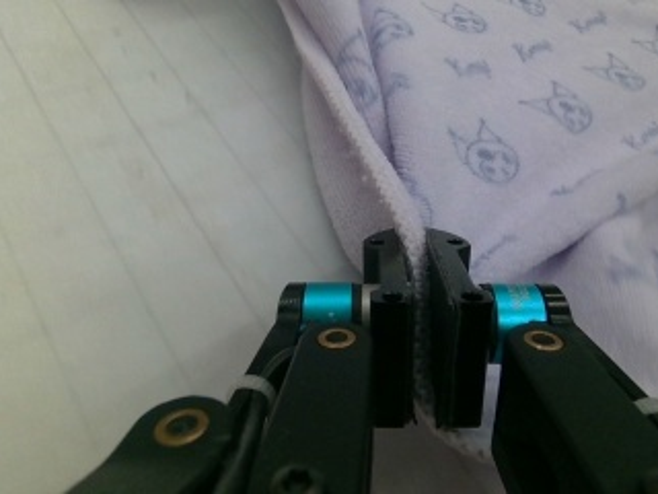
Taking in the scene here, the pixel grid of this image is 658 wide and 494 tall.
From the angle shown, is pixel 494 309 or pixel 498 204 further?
pixel 498 204

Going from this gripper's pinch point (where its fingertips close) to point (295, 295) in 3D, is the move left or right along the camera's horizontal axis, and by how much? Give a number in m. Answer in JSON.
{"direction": "left", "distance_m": 0.026}

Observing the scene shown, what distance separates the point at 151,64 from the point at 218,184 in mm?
55

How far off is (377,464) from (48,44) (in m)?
0.158

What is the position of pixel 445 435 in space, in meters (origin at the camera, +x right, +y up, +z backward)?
(0.022, -0.036, -0.083)

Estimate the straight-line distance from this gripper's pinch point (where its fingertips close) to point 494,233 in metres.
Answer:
0.029

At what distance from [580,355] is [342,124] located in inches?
3.59

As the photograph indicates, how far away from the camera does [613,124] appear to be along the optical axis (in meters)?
0.171

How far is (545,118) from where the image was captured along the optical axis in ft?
0.544

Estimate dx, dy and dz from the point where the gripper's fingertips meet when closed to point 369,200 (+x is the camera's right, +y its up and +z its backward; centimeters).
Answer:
(-1.0, 1.8, -0.4)

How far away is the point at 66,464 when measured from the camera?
0.289 ft

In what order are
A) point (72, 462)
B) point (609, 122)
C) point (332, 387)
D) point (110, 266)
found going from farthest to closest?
point (609, 122), point (110, 266), point (72, 462), point (332, 387)

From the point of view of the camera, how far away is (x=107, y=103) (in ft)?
0.454

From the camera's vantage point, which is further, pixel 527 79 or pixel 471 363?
pixel 527 79

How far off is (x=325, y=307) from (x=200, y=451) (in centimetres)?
3.3

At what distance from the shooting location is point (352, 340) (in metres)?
0.068

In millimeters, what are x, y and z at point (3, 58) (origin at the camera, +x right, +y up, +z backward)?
(-97, 57, -141)

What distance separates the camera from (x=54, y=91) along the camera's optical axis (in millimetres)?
138

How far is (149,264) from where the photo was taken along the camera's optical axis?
0.368 ft

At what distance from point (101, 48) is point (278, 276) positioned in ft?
0.332

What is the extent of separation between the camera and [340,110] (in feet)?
0.436

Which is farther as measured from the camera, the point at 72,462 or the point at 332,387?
the point at 72,462

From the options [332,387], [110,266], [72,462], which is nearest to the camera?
[332,387]

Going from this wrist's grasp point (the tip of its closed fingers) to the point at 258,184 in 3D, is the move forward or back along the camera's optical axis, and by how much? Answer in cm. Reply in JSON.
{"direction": "forward", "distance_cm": 1.9}

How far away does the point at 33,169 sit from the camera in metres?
0.122

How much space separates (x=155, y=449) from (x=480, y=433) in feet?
0.189

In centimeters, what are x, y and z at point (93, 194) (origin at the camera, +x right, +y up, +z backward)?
(-6.1, 1.4, -12.0)
